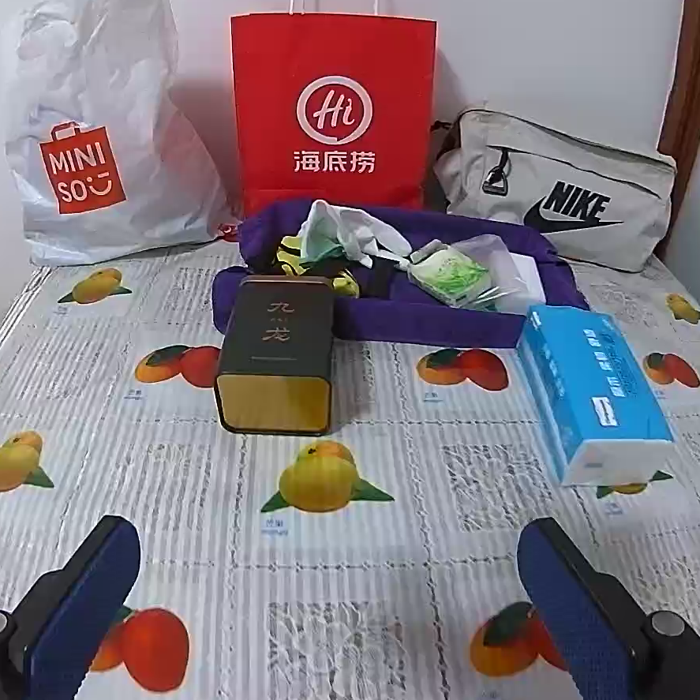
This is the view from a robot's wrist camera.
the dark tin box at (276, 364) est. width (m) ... 0.077
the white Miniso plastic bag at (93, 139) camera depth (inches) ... 15.6
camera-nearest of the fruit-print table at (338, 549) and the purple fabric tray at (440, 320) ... fruit-print table
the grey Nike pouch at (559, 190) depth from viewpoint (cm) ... 52.9
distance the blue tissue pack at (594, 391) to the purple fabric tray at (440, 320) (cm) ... 15.4
